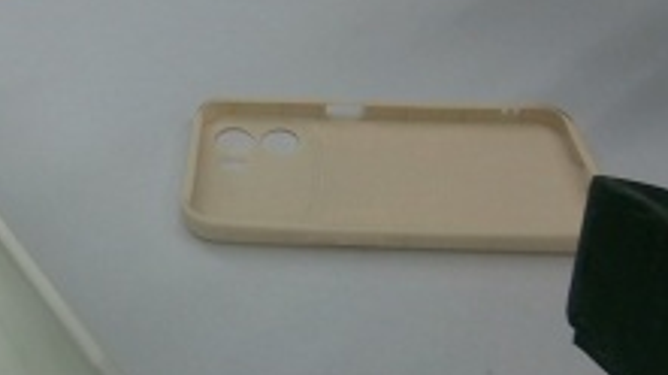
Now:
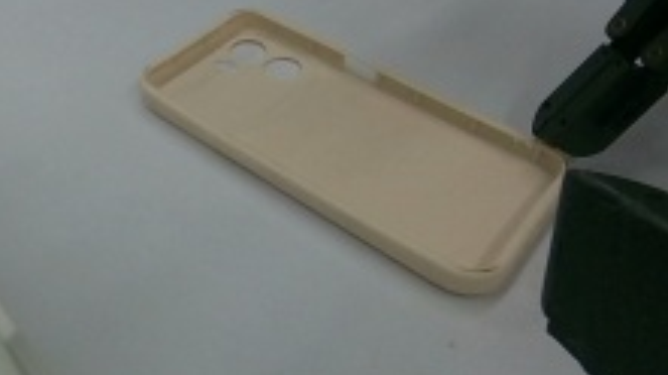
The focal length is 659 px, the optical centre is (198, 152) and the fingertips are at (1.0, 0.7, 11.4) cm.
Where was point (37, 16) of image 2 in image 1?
[76, 54]
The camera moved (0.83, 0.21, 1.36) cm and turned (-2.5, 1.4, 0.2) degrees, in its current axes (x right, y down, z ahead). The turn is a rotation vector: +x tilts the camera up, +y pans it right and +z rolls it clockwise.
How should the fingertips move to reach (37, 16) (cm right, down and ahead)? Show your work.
Match in image 1: (76, 54)
Lens distortion: small
Corrected for the turn = (76, 54) rotated by (2.5, -1.4, -0.2) degrees = (58, 24)
Parallax in x = 58 − 37 = 21 px
Pixels from centre = 58 − 198 = -140 px
Depth = (focal length × move right − pixels from centre × move ahead) ÷ parallax = (659 × 0.83 − (-140) × 1.36) ÷ 21 = (546.97 − (-190.4)) ÷ 21 = 737.37 ÷ 21 = 35.1 cm
Right of the camera = (x − centre x) × depth ÷ focal length = (37 − 198) × 35.1 ÷ 659 = -8.6 cm
Down from the camera = (y − centre y) × depth ÷ focal length = (16 − 152) × 35.1 ÷ 659 = -7.2 cm
Offset = (right, down, depth) − fingertips = (-8.6, -7.2, 35.1) − (1.0, 0.7, 11.4) = (-9.6, -7.9, 23.7) cm
Would the fingertips close on that exact spot? no
